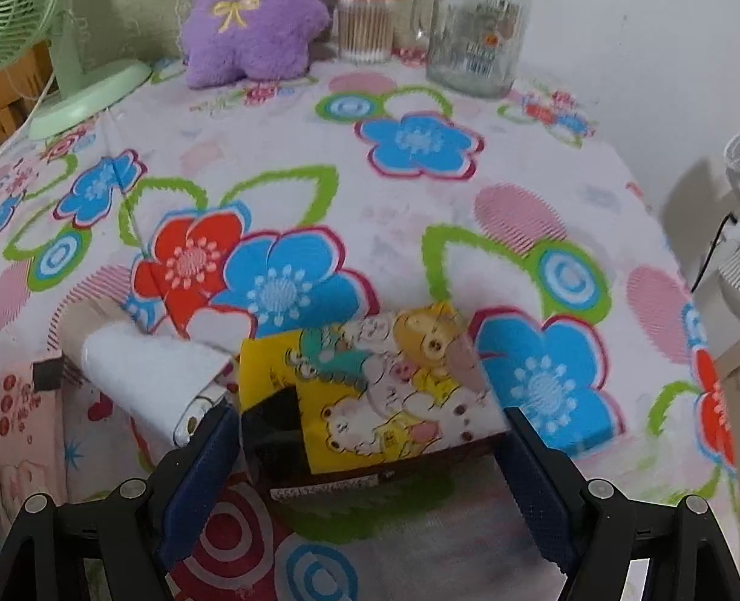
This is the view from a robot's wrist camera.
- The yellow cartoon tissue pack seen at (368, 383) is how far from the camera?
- 4.0 inches
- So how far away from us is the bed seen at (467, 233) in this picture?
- The camera can't see the bed from here.
